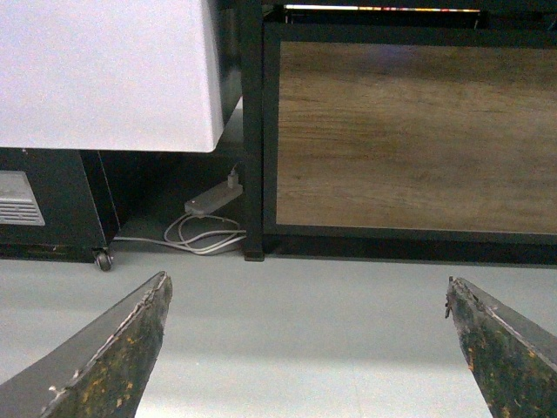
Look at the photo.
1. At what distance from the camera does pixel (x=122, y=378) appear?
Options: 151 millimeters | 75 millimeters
75 millimeters
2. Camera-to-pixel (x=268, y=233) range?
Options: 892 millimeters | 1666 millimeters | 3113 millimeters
892 millimeters
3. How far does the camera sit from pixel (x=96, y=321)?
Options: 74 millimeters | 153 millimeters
74 millimeters
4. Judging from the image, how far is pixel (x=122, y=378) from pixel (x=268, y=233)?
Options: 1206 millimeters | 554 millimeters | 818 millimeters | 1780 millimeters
818 millimeters
